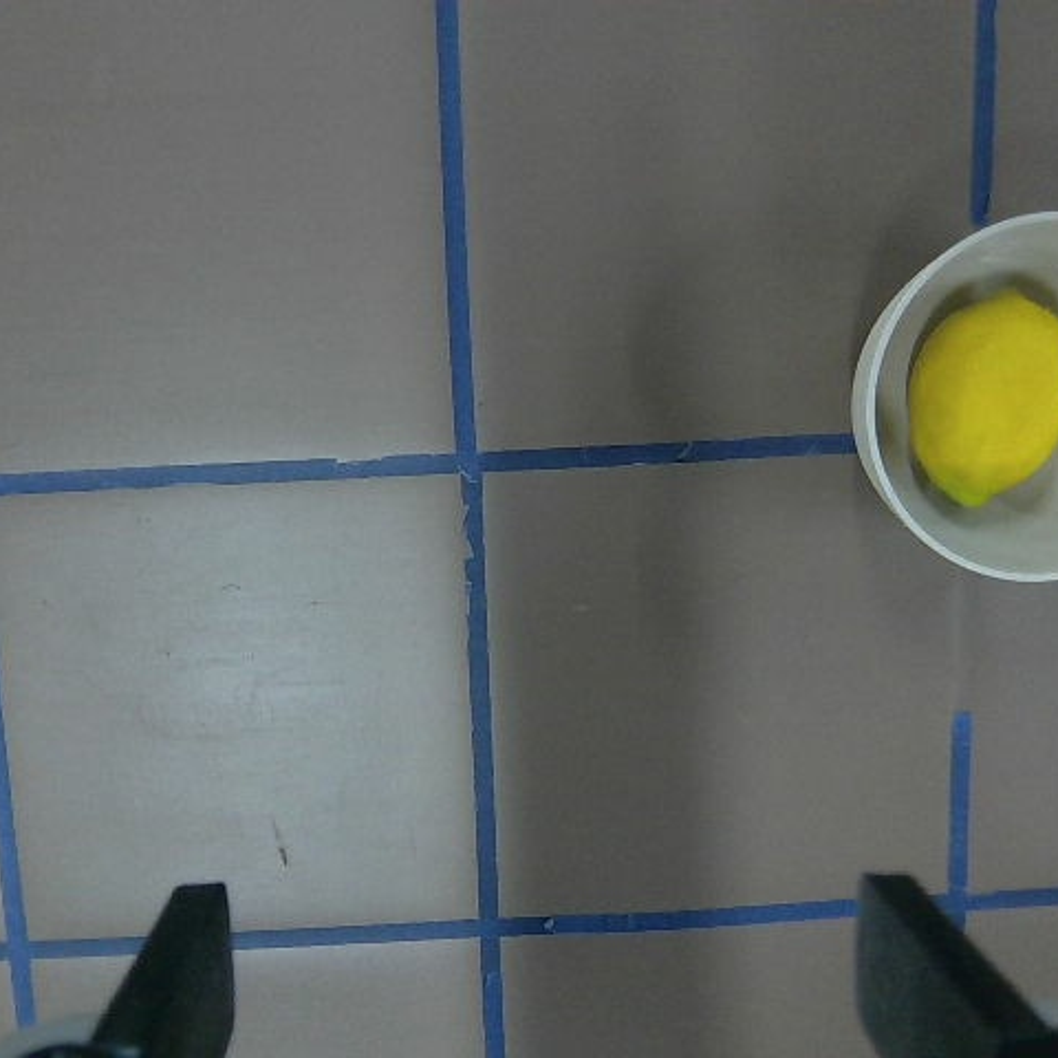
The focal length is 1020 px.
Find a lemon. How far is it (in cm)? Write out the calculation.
Position in the image: (992, 386)
Opposite edges: (930, 334), (1050, 454)
Size in the image = √((1050 - 930)² + (454 - 334)²) = 170 px
Real size ≈ 7.1 cm
Depth = focal length · real size / size in the image = 1020 · 7.1 / 170 = 42.6 cm
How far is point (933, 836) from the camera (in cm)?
51.6
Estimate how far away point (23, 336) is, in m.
0.472
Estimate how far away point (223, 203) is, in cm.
46.5
